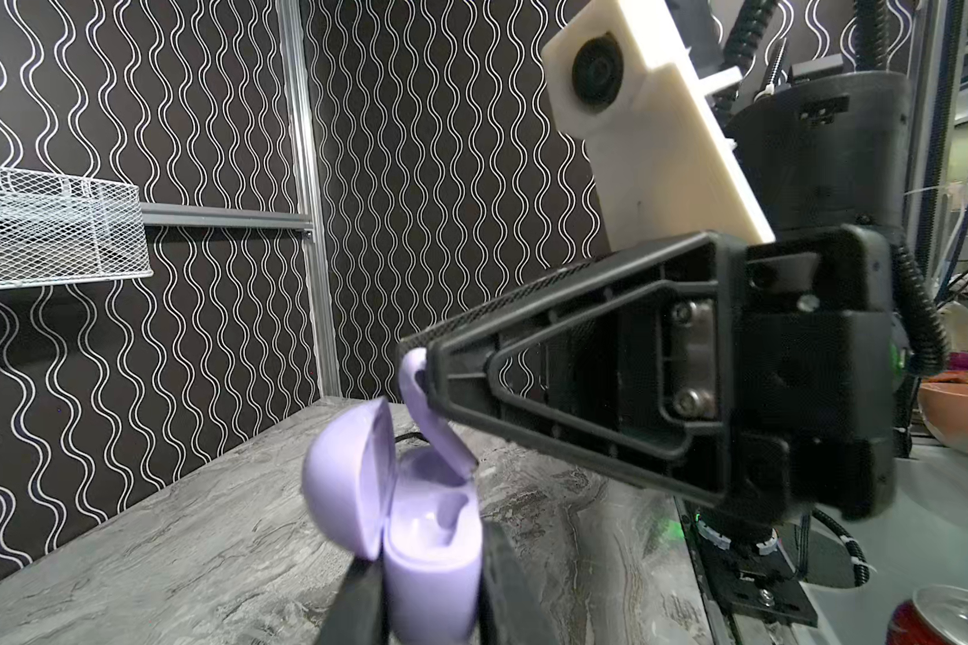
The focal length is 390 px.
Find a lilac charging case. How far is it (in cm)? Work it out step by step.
Position in the image: (395, 508)
Opposite edges: (339, 544), (473, 482)
Size in the image = √((473 - 339)² + (544 - 482)²) = 148 px
Physical size ≈ 3.1 cm
Depth = focal length × physical size / size in the image = 390 × 3.1 / 148 = 8.2 cm
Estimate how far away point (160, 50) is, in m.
0.64
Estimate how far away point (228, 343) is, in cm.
76.4
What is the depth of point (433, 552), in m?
0.07
